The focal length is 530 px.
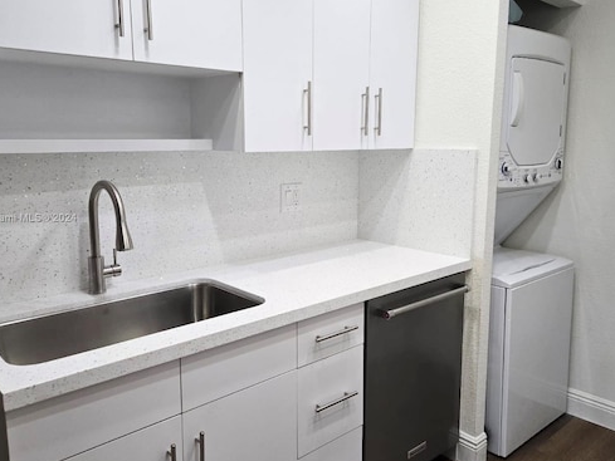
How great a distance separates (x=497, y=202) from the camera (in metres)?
2.32

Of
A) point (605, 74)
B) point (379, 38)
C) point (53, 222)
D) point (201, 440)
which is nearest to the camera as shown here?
point (201, 440)

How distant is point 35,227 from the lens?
162 centimetres

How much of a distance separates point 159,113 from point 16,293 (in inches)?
28.8

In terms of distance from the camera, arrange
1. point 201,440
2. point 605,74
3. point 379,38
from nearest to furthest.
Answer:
point 201,440 → point 379,38 → point 605,74

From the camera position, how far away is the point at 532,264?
248 cm

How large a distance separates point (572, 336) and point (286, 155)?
1.74 meters

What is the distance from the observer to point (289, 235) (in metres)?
2.31

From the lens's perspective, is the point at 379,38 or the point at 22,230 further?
the point at 379,38

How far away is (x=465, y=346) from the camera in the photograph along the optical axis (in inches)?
87.6

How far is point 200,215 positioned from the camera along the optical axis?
1997mm

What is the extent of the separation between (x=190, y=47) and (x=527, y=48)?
1454mm

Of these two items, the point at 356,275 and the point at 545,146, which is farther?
the point at 545,146

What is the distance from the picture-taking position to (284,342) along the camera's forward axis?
1561mm

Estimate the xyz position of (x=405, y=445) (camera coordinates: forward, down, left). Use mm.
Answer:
(2020, 812, -371)

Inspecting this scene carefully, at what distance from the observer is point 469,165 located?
82.4 inches

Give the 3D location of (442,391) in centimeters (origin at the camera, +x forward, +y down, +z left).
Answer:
(214, 65, -54)

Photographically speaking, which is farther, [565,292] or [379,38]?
[565,292]

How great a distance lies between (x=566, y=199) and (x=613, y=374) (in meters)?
0.89

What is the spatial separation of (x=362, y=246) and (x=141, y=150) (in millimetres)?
1159

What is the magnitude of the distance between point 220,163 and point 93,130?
49 cm

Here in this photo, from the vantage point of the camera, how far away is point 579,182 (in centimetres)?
259

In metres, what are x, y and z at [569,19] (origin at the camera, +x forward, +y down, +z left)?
(2.54, -1.03, -1.28)
